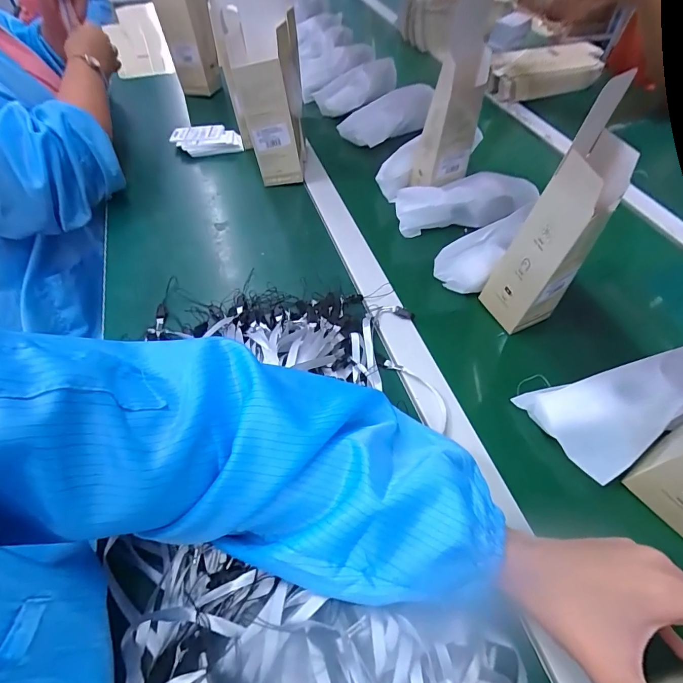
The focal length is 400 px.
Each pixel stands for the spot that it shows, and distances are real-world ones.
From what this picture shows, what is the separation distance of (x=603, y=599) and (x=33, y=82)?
93.4 centimetres

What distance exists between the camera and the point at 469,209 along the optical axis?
0.56 meters

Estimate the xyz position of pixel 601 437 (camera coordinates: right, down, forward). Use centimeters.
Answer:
(22.9, 8.4, 34.8)

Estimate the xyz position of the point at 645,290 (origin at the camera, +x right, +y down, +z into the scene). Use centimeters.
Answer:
(88.7, -14.8, 115.2)

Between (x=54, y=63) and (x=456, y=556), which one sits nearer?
(x=456, y=556)

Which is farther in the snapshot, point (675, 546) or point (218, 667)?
point (675, 546)

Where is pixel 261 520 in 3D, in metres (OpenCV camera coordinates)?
(-0.055, 0.122, 0.271)

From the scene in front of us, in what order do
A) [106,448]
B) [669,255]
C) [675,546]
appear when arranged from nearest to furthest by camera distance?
[106,448], [675,546], [669,255]

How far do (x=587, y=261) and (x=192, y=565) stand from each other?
1252 millimetres

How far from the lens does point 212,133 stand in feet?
2.52

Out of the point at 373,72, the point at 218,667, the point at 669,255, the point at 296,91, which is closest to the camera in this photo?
the point at 218,667

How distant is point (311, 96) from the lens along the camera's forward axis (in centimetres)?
88.4

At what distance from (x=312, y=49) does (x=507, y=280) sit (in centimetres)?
100.5

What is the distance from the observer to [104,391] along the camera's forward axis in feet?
0.71

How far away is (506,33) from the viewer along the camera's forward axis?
1.12m

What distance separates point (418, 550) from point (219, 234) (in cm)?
48.6

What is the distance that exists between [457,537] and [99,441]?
0.720 ft

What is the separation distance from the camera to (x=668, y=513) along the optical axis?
0.33 m

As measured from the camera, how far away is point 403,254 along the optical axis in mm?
619

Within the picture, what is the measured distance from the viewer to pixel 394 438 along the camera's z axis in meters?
0.33

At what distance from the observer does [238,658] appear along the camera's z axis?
251 mm

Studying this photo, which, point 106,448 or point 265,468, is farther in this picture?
point 265,468

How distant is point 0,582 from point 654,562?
348mm
